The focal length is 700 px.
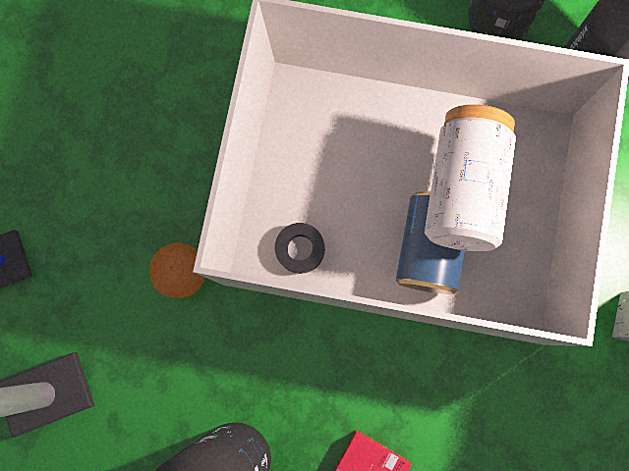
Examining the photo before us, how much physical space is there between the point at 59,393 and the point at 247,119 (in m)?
0.40

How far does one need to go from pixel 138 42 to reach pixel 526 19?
492mm

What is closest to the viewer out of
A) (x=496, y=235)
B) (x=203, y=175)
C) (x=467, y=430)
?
(x=496, y=235)

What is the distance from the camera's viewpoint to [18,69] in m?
0.93

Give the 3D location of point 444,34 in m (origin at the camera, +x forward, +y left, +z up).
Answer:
(0.731, -0.137, 0.212)

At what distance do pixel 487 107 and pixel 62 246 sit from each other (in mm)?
542

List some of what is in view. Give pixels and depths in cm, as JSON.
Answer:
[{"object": "jar", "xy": [471, 179], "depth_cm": 71.7}]

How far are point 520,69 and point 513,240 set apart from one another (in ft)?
0.69

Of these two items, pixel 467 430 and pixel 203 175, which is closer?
pixel 467 430

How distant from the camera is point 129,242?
0.88 metres

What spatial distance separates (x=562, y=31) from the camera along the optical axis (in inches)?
35.35

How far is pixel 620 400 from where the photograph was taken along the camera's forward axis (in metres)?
0.83

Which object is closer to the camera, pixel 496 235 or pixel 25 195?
pixel 496 235

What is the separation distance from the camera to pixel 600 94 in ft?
2.54

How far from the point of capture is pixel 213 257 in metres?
0.76

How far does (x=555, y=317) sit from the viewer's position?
0.79m

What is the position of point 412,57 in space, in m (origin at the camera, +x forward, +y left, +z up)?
(0.805, -0.113, 0.206)

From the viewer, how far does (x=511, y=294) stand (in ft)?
2.78
